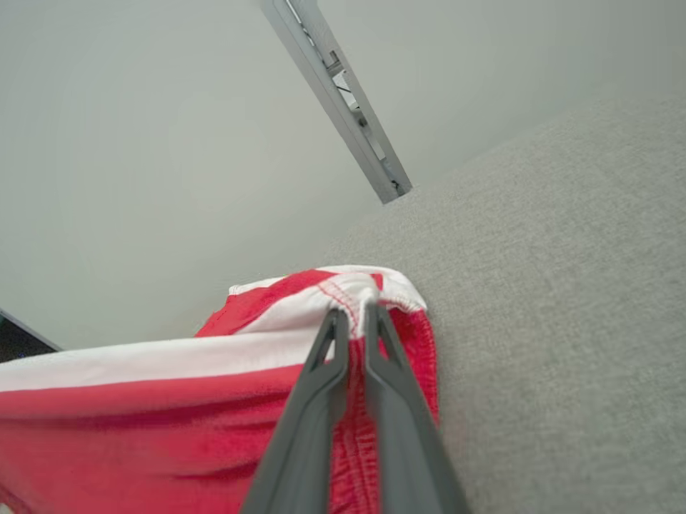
In the comparison between point x=641, y=299 and point x=554, y=37, the closer to the camera is point x=641, y=299.
In the comparison between point x=138, y=20 and point x=642, y=259, the closer to the camera is point x=642, y=259.
In the comparison between point x=456, y=357 and point x=647, y=359, the closer to the camera is point x=647, y=359.
Measured point to point, point x=554, y=37 and point x=138, y=20 are sixty-two centimetres apart.
Point x=456, y=357 and point x=441, y=302 are four centimetres apart.
Going straight from point x=647, y=359 to point x=642, y=259 covers six centimetres.
The z-distance from the camera to point x=441, y=302 is twenty-one centimetres.
